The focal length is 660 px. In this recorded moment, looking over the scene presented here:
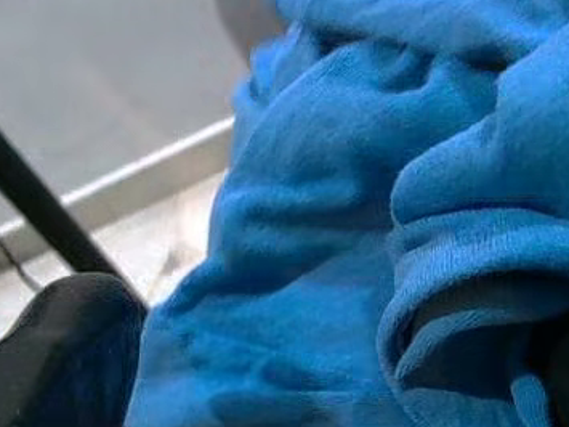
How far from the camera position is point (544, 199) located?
0.08 meters

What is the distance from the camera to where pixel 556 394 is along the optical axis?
8.3 cm

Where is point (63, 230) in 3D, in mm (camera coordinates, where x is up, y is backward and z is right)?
(-20, -705, -238)

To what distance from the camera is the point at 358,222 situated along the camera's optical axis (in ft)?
0.40

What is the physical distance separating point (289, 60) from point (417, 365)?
91mm

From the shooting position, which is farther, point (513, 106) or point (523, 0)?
point (523, 0)

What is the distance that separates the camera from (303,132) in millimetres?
127

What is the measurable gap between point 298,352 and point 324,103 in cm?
4.8

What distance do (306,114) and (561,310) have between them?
6.5cm

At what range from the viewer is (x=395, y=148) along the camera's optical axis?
113 millimetres

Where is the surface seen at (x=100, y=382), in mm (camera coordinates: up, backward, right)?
(-22, -82, -24)

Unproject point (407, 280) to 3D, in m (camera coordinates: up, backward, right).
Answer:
(-0.009, -0.087, 0.017)

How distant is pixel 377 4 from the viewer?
0.13 meters

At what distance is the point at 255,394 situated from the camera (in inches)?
4.77

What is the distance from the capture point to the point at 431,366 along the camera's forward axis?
0.09 metres

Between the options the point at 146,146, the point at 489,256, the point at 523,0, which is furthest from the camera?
the point at 146,146

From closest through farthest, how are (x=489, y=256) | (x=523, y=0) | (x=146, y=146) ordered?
(x=489, y=256)
(x=523, y=0)
(x=146, y=146)

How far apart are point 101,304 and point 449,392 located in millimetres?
50

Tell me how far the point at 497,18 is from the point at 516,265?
0.05 m

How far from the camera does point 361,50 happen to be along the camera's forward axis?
0.422 feet

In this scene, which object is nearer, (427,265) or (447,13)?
(427,265)

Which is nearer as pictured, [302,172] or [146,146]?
[302,172]
